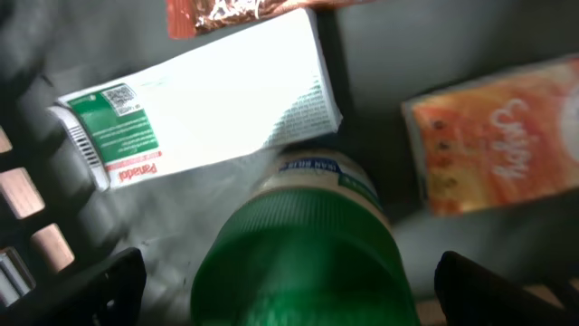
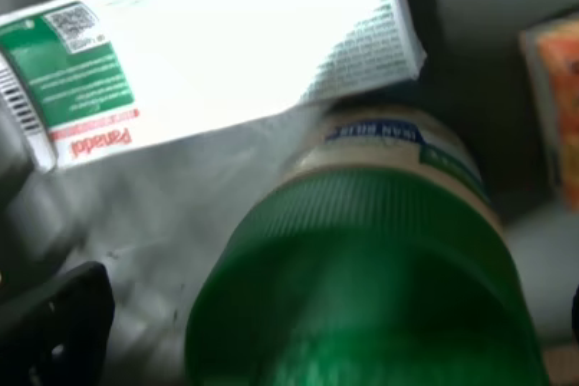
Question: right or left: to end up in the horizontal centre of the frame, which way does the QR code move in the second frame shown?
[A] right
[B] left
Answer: A

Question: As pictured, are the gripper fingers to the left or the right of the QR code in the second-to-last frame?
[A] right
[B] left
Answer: A

